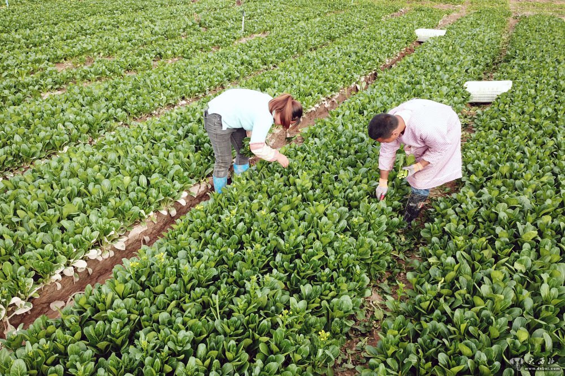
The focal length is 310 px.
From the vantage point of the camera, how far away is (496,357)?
2283mm

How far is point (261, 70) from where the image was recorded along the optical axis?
9656 millimetres

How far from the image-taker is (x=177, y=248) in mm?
3148

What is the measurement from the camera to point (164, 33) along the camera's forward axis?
1273 centimetres

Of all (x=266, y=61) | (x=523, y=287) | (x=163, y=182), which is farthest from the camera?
(x=266, y=61)

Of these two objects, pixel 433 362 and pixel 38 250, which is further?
pixel 38 250

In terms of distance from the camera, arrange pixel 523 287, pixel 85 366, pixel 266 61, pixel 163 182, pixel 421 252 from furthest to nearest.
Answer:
pixel 266 61, pixel 163 182, pixel 421 252, pixel 523 287, pixel 85 366

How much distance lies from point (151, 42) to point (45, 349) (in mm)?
12020

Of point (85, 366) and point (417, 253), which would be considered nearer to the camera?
point (85, 366)

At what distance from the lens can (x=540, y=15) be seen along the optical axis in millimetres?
18750

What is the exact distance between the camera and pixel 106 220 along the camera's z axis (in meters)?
3.51

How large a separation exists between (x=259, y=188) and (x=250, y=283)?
1.50 meters

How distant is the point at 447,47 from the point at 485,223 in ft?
29.3

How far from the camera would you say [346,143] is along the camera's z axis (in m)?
4.91

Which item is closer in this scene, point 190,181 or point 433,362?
point 433,362

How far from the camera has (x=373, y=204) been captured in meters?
3.72

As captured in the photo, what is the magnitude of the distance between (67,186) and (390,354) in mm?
4089

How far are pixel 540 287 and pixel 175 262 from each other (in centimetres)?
313

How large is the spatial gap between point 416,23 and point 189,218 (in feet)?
50.7

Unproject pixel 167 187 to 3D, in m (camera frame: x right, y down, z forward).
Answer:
(-1.48, 0.00, 4.05)

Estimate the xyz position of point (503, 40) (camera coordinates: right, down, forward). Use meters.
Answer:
(9.41, -6.28, 13.41)

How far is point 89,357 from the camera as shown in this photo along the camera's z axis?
2.27 meters

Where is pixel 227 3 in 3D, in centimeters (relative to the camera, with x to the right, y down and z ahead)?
(-335, -1136, 1931)
